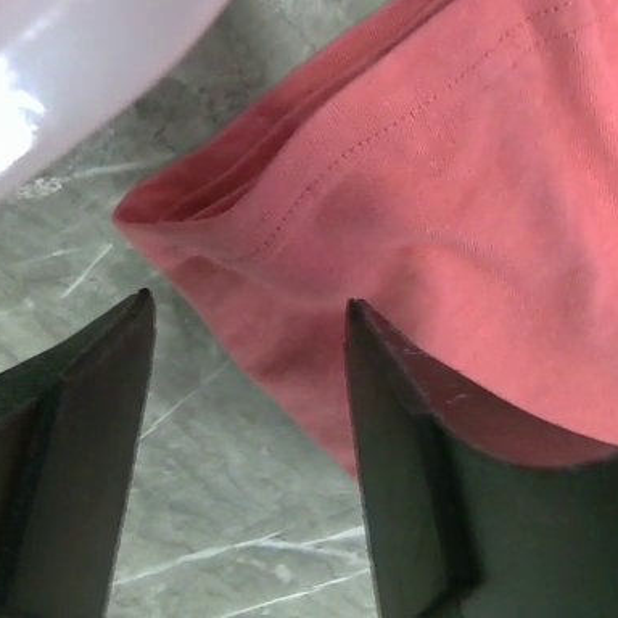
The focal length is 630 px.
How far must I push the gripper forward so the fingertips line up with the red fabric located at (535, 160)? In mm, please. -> 43 mm
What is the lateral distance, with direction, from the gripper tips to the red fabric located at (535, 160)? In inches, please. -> 3.0 in to the right
